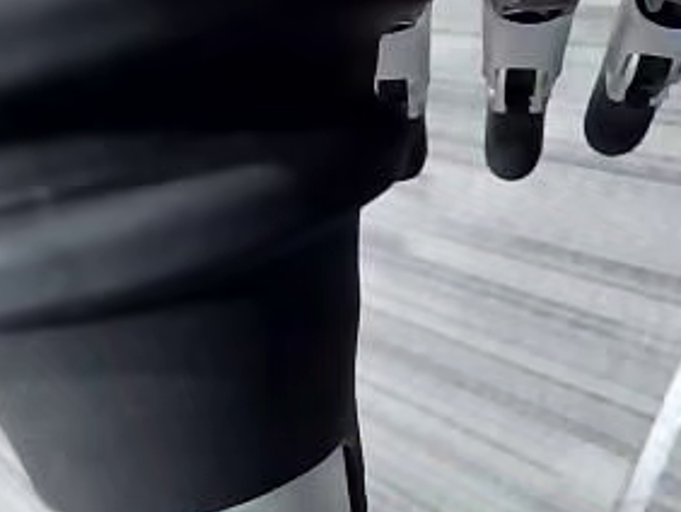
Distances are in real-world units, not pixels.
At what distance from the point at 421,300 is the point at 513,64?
1.637 feet

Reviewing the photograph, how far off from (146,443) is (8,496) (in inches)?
43.30

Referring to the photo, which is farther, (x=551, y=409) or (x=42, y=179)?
(x=551, y=409)

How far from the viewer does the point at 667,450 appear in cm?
46.8

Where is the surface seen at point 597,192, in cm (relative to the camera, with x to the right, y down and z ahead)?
(20.2, -5.0, 56.3)

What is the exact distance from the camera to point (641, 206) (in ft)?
1.76

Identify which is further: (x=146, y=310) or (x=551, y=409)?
(x=551, y=409)

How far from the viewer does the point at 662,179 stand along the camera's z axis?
1.741 feet

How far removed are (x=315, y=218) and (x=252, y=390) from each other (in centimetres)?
1.6

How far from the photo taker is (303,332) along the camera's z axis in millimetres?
65

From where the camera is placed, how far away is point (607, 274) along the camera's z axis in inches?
21.16

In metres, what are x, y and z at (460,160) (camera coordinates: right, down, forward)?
(0.111, -0.087, 0.669)

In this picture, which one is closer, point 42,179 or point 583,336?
point 42,179

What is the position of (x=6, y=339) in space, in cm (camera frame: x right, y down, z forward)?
(-2.7, 0.7, 6.1)

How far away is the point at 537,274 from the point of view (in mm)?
577

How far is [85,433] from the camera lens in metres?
0.06

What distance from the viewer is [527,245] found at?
23.28 inches

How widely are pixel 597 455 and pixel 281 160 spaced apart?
0.50 meters

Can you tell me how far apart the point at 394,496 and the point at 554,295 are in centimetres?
21.6

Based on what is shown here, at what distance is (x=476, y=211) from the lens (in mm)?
638

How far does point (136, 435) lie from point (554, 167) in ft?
1.89
